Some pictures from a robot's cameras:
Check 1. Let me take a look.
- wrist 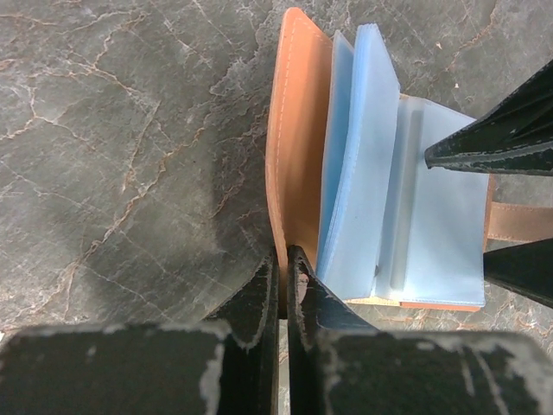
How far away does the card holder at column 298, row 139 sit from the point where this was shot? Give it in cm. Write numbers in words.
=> thirteen centimetres
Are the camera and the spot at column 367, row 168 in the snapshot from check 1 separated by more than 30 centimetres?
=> no
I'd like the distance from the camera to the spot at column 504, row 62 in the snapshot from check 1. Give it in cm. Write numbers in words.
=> twenty-two centimetres
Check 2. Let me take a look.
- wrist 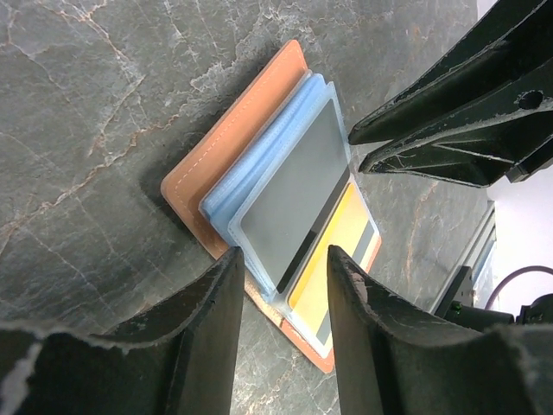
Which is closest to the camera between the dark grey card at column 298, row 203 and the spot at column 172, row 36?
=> the spot at column 172, row 36
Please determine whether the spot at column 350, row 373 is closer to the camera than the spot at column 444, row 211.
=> yes
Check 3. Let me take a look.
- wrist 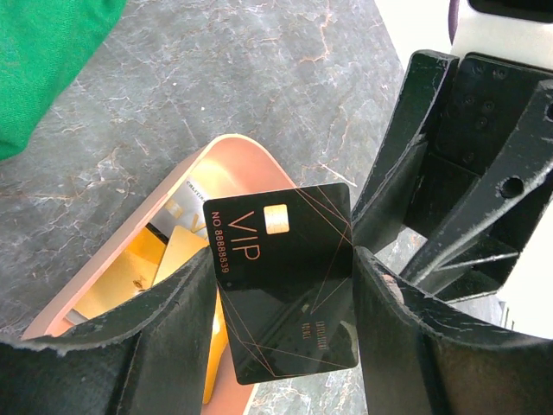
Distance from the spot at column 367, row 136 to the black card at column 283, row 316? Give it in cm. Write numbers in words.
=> thirty-seven centimetres
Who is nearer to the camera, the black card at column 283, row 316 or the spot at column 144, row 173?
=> the black card at column 283, row 316
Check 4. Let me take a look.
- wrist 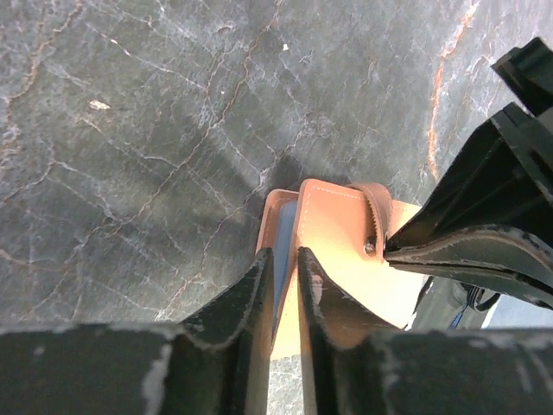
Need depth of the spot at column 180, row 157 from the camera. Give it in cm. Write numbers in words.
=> fourteen centimetres
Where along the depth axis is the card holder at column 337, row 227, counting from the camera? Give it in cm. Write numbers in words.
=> seventeen centimetres
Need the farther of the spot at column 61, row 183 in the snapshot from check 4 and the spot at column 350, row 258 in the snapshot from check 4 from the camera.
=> the spot at column 350, row 258 in the snapshot from check 4
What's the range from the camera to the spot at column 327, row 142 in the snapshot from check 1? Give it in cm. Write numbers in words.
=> twelve centimetres
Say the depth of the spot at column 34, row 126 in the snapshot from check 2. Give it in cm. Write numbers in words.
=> eleven centimetres
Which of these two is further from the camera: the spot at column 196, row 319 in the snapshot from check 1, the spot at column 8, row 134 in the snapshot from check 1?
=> the spot at column 196, row 319 in the snapshot from check 1
